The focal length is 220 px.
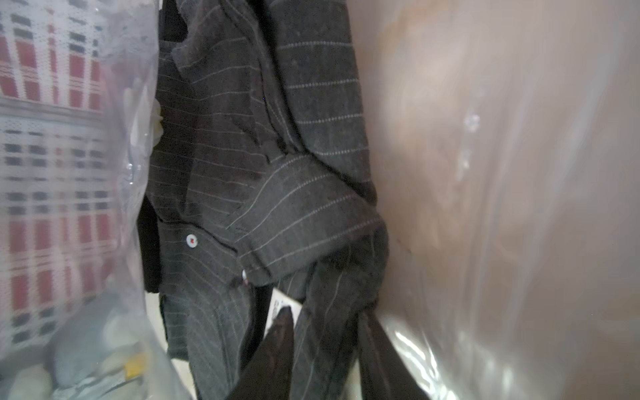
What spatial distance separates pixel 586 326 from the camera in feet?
0.229

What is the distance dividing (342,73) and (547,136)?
7.2cm

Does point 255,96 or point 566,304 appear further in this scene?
point 255,96

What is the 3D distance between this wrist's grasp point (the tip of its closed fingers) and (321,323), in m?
0.001

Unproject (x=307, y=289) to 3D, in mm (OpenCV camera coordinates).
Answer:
(-7, 41, 106)

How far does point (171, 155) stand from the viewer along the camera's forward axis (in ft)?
0.600

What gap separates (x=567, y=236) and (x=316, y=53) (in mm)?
106

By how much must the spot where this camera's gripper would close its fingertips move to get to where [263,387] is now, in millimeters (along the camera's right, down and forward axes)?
(-16, -3, -35)

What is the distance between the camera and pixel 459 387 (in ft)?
0.297

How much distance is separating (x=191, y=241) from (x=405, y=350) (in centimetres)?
17.7

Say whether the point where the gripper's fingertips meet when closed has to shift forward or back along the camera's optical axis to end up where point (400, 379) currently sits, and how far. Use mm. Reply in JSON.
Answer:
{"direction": "back", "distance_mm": 37}

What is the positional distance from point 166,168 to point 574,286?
242 millimetres

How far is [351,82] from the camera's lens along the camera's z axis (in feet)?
0.302

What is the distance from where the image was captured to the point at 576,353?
0.071 metres

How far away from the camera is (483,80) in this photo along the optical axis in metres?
0.079

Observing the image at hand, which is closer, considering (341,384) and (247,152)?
(341,384)

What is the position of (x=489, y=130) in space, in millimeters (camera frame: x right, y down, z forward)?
(59, -22, 79)

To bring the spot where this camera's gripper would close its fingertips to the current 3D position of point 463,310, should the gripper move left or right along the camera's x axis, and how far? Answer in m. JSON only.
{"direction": "right", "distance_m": 0.056}

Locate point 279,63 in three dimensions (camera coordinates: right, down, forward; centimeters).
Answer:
(-1.8, -5.5, 9.9)

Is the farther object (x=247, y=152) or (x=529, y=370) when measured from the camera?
(x=247, y=152)

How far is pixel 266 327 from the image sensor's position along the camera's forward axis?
13.5 centimetres

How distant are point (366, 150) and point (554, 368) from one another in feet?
0.308

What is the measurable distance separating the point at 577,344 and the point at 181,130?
0.239 meters

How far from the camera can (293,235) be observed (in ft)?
0.342

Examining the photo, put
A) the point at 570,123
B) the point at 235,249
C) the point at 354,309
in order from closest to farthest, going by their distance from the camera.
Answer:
the point at 570,123
the point at 354,309
the point at 235,249

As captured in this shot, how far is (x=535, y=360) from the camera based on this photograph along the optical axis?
0.250 feet

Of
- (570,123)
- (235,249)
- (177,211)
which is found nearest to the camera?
(570,123)
